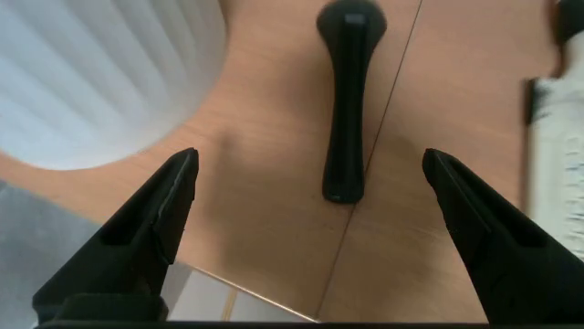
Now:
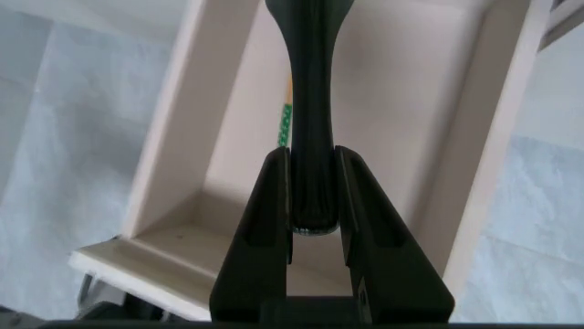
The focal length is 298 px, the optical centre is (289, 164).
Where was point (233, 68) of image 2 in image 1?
[183, 290]
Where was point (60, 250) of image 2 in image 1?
out of view
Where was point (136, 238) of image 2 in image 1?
out of view
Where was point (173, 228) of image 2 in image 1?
out of view
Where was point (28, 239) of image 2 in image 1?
out of view
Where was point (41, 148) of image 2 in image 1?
out of view
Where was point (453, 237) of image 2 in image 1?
out of view
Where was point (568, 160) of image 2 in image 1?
out of view
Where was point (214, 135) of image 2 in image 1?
out of view
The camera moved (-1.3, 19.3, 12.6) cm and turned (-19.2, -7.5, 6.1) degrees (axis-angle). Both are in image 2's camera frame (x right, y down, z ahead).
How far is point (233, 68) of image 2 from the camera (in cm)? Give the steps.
Same point in image 1: (183, 290)
Lens distortion: small
Without the rotation = (183, 290) rotated by (19.2, 7.5, -6.1) degrees = (239, 188)
Parallax in y = 188 - 68 = 120 px
Pixels from centre = 188 - 164 = 24 px
Depth = (focal length * move down - pixels from centre * move ahead) / parallax = (298 * 19.3 - 24 * 12.6) / 120 = (5751.4 - 302.4) / 120 = 5449 / 120 = 45.4 cm
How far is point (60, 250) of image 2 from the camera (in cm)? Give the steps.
Same point in image 1: out of view, so can't triangulate
Depth ~ 101.3 cm
